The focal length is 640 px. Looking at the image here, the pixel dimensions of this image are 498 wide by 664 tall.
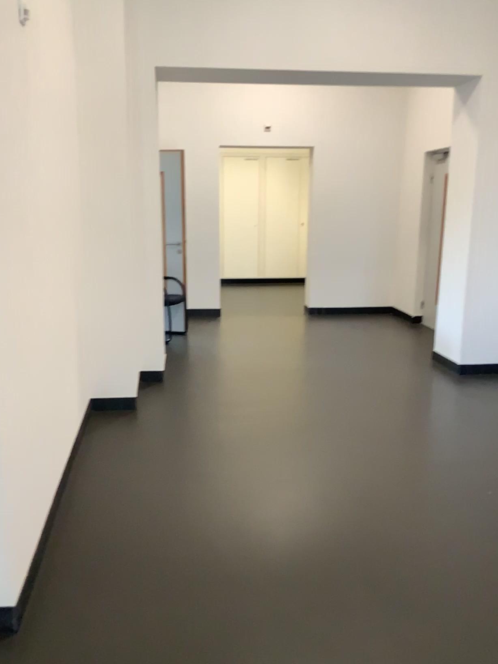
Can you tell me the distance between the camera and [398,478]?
11.4 ft

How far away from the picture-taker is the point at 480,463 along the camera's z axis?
3700 millimetres

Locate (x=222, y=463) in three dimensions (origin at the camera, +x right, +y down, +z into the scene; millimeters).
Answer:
(-150, 746, 3645)

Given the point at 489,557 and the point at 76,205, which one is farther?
the point at 76,205

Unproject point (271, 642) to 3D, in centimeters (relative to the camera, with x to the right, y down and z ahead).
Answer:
(8, 106, 217)

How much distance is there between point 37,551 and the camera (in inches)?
104

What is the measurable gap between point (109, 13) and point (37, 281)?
2.12 meters

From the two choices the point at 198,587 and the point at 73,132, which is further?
the point at 73,132

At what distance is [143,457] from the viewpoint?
3722 millimetres

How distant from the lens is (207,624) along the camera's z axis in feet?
7.42

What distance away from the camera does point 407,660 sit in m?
2.10

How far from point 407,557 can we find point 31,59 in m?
2.64

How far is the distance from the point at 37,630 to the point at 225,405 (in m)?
2.56

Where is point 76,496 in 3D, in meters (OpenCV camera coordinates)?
(-0.86, 0.83, 3.21)

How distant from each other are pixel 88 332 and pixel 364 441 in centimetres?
194

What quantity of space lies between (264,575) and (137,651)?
2.04 feet

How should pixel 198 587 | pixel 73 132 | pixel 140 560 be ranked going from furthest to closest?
pixel 73 132 → pixel 140 560 → pixel 198 587

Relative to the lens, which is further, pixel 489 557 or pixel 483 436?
pixel 483 436

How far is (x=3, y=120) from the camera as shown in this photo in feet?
7.41

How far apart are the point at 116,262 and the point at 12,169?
6.56 feet

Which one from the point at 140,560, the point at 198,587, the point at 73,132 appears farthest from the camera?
the point at 73,132

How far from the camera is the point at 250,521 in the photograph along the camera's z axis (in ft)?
9.80

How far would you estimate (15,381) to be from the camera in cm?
236
